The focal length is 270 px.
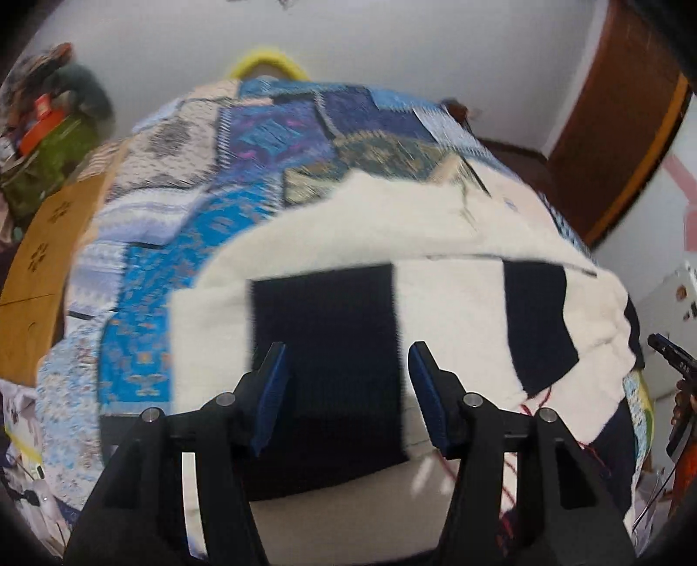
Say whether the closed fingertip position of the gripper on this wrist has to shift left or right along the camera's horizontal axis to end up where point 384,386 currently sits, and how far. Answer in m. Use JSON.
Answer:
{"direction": "right", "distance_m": 0.021}

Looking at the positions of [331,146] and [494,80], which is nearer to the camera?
[331,146]

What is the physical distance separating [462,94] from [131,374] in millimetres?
1832

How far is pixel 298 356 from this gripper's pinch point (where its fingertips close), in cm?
4.4

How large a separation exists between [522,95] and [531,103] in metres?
0.123

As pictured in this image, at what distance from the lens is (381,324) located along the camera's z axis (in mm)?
172

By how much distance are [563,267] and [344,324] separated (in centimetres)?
24.7

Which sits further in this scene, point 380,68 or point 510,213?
point 380,68

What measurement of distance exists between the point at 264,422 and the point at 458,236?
0.655 ft

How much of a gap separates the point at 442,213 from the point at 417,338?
121 mm

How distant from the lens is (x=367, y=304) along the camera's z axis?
17.9 cm

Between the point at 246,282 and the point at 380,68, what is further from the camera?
the point at 380,68

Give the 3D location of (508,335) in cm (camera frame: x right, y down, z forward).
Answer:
(12.3, 4.2, 17.9)

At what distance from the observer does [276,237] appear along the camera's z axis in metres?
0.198

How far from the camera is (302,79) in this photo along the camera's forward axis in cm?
101.0

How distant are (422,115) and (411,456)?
0.611 metres

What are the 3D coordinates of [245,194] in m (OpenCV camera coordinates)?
(-0.115, -0.096, 0.269)

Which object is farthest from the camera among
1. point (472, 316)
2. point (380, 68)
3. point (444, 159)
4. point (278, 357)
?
point (380, 68)

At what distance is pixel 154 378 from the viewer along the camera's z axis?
163mm

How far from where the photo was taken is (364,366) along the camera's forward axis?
156mm

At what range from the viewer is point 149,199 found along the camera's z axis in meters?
0.316

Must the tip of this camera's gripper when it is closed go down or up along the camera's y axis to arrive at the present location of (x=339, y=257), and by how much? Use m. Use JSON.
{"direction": "up", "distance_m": 0.052}

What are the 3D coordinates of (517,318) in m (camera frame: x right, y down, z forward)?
(0.141, 0.031, 0.192)

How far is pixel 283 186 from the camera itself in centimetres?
27.5

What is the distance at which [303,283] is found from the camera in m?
0.184

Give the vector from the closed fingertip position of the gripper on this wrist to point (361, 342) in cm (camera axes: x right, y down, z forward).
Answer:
(0.8, 0.4, 3.4)

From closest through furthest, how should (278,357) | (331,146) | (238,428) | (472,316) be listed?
(238,428), (278,357), (472,316), (331,146)
